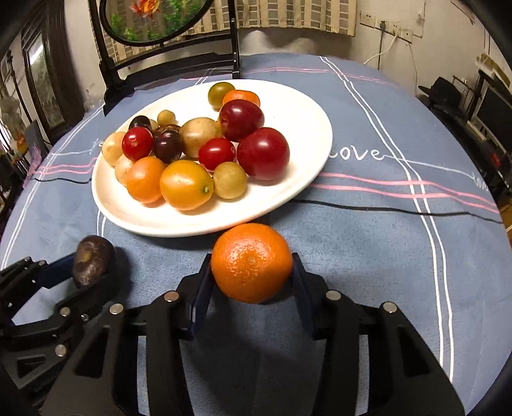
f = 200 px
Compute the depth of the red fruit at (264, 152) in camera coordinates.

13.9 cm

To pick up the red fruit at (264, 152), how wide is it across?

3.9 cm

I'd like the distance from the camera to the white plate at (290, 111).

21.1 cm

